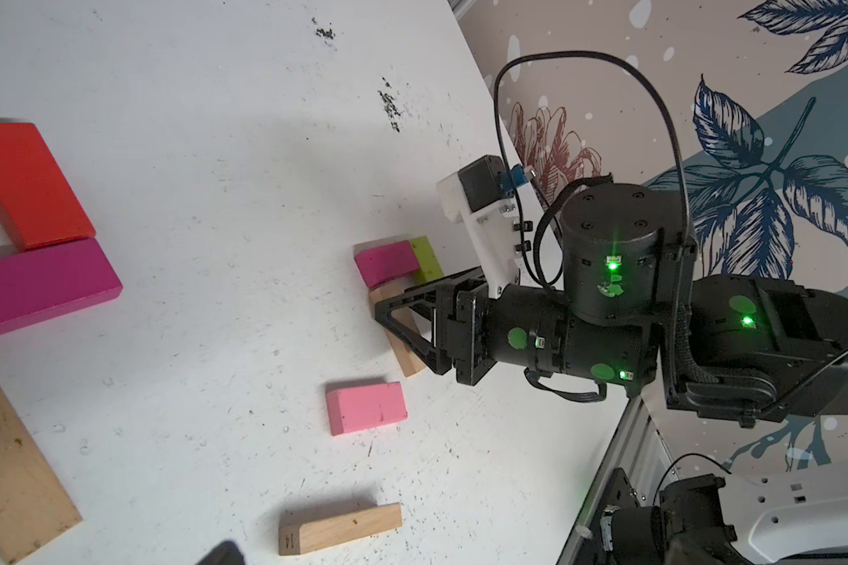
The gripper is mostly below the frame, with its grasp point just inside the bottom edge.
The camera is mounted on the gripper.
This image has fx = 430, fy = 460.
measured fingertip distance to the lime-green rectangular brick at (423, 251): 34.6 centimetres
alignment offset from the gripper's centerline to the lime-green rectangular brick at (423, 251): 2.8 centimetres to the left / 5.2 centimetres down
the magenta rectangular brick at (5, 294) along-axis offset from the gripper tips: 11.4 centimetres
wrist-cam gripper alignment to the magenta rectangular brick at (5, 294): 20.0 centimetres to the left / 0.8 centimetres up
